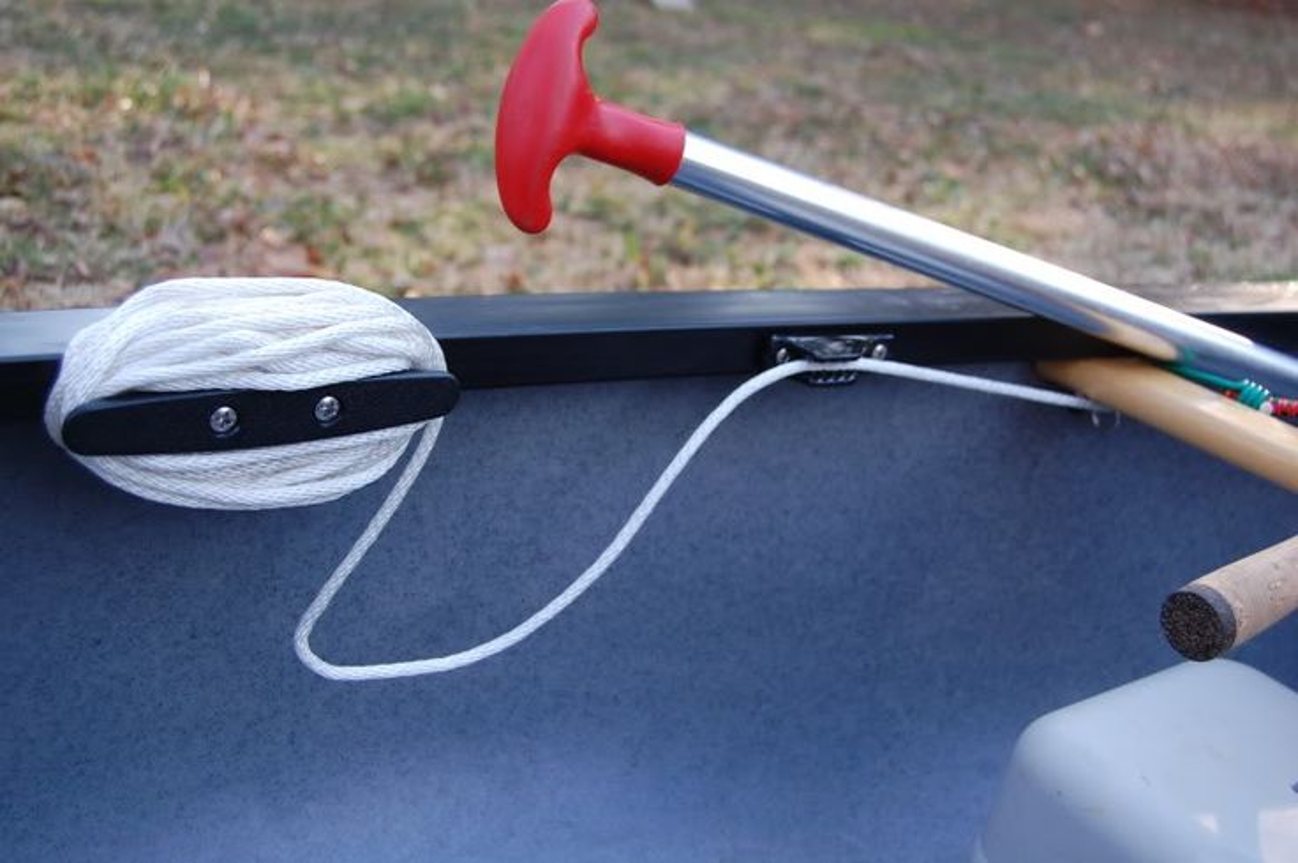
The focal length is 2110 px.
**which is nearer, the metal clip or the white rope at (328, 470)**
white rope

**what length is the metal clip
Use inches.**
2.1

